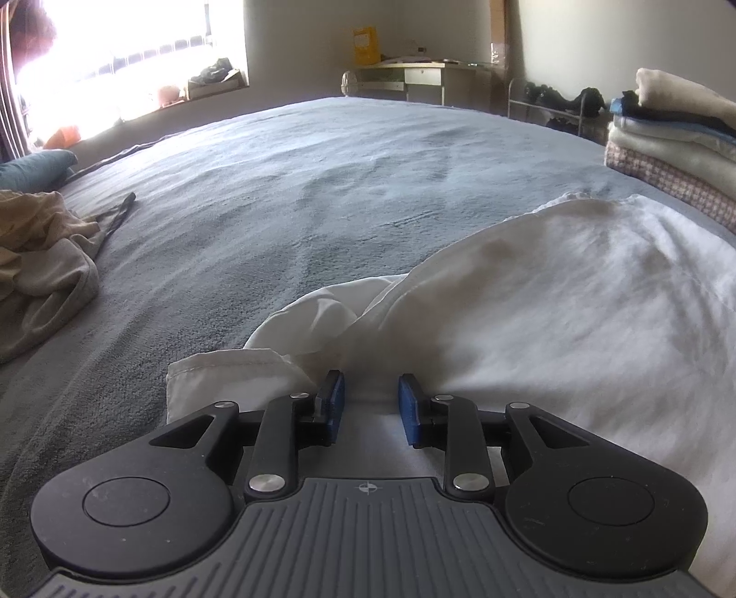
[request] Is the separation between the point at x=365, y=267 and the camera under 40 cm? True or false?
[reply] true
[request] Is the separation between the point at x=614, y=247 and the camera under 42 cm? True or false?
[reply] true
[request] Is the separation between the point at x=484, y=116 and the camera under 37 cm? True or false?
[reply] false
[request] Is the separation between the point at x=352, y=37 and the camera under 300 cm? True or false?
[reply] true
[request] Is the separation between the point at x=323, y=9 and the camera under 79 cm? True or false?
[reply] false
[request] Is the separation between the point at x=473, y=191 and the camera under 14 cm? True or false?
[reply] false
